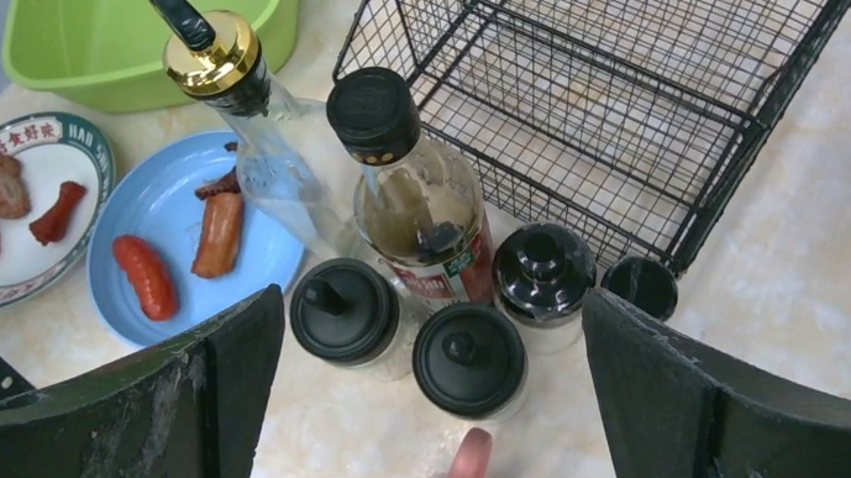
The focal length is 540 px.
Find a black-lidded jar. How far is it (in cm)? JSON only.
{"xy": [545, 272], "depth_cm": 28.1}
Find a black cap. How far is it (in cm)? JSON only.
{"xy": [469, 352], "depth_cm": 25.8}
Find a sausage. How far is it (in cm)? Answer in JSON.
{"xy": [138, 259], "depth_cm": 43.8}
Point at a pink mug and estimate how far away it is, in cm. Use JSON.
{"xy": [466, 476], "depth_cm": 28.5}
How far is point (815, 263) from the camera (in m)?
0.383
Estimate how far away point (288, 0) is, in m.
0.479
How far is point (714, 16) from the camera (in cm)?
47.2
